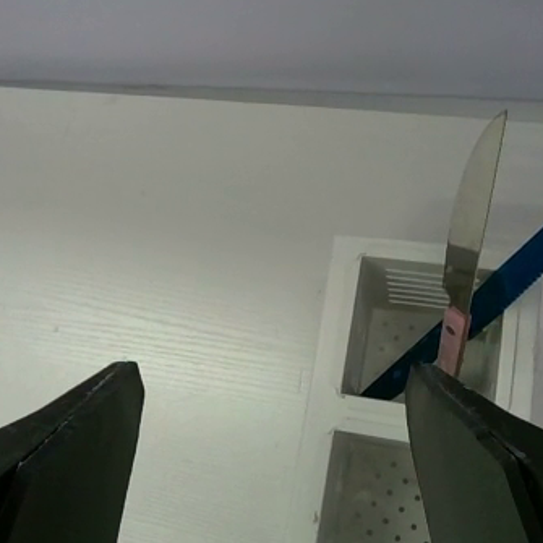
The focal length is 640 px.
> In gripper-forward terms, how far away is the blue knife at (522,269) from the tips?
A: 7.9 cm B: 12.2 cm C: 3.4 cm D: 5.2 cm
B: 12.2 cm
> Camera distance of the white container at (357,525)?
A: 67.1 cm B: 191.1 cm C: 113.2 cm D: 39.8 cm
D: 39.8 cm
> Relative to the gripper, how far over to the left or right is the blue knife at (522,269)?
A: left 11.8 cm B: right 11.8 cm
B: right 11.8 cm
> My fingers vs the white container at (357,525): how far apart, left to right?
A: left 5.4 cm B: right 5.4 cm
B: right 5.4 cm
